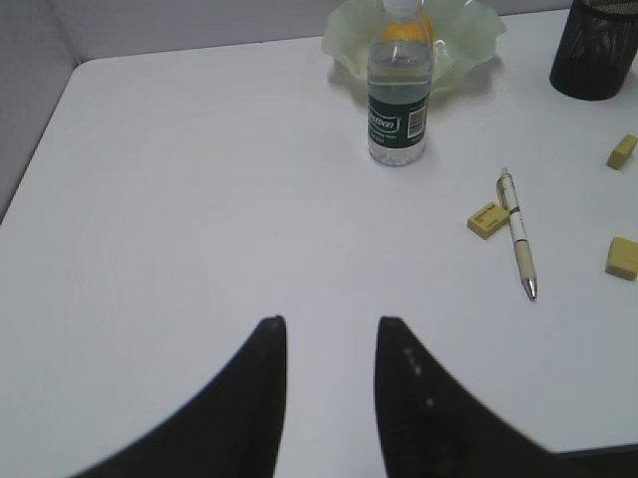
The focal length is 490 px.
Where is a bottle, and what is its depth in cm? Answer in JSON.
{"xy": [399, 95], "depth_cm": 44.3}
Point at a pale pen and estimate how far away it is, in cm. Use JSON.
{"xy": [518, 234], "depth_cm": 43.3}
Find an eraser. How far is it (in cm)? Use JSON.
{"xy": [487, 220], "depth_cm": 43.5}
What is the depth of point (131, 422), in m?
0.349
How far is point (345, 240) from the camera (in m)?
0.444
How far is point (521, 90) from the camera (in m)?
0.575
